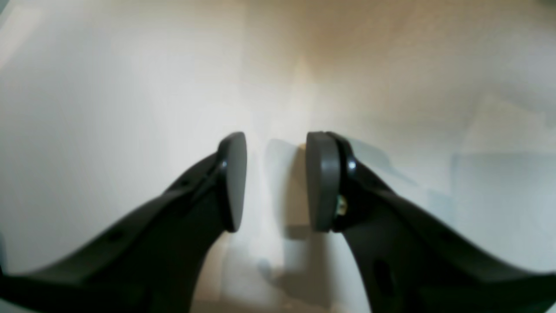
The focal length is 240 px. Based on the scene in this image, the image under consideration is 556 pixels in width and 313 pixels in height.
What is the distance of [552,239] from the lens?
0.330ft
